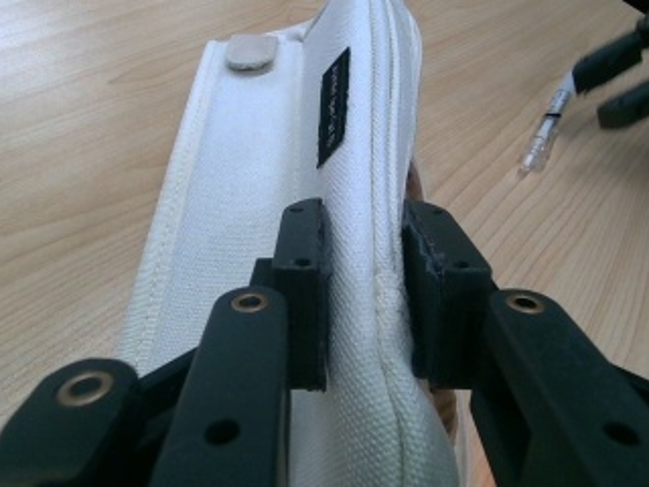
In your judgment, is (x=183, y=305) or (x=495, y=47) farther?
(x=495, y=47)

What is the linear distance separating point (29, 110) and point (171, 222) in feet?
0.31

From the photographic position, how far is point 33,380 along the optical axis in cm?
15.1

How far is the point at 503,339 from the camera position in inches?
2.70

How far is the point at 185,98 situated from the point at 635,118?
0.26 m

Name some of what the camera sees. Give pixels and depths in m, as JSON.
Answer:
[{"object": "pen", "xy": [540, 141], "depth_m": 0.284}]

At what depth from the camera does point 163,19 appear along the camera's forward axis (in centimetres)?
26.7

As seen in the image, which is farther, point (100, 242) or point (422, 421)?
point (100, 242)

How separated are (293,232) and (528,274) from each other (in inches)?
6.64

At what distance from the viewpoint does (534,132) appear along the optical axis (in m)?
0.29

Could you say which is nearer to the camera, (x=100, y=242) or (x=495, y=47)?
(x=100, y=242)

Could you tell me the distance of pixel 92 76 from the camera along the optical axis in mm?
230

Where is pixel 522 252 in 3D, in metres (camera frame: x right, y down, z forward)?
(0.104, 0.005, 0.229)

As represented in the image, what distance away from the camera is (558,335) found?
0.218 ft

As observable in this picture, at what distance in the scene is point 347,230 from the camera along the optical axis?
106mm

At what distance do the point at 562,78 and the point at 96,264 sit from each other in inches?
13.57

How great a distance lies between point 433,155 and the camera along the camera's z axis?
0.835ft

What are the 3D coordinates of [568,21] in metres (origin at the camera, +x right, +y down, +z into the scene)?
(0.220, -0.200, 0.389)
